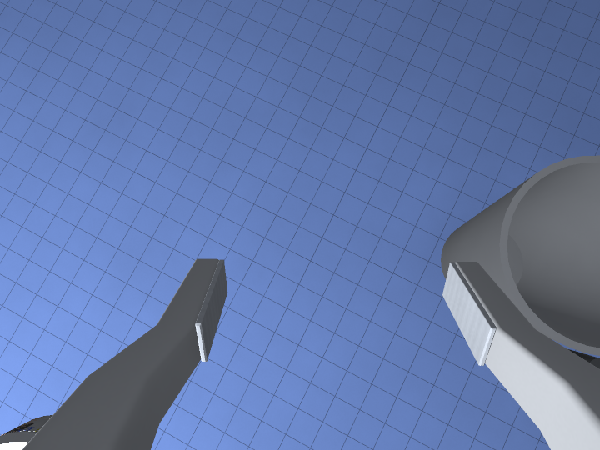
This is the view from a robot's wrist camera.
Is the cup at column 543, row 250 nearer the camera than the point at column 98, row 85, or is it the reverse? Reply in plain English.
Going with the cup at column 543, row 250.

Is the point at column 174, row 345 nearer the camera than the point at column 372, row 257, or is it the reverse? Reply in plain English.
Going with the point at column 174, row 345.

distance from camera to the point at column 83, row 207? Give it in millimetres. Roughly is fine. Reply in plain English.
Somewhere near 274 millimetres.

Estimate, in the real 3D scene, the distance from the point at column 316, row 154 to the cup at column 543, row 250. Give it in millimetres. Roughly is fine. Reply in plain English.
Estimated: 161 millimetres.

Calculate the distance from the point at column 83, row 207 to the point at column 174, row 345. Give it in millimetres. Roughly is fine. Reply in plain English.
Somewhere around 238 millimetres.

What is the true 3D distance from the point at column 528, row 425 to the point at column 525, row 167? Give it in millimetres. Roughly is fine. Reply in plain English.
It comes to 173 millimetres.

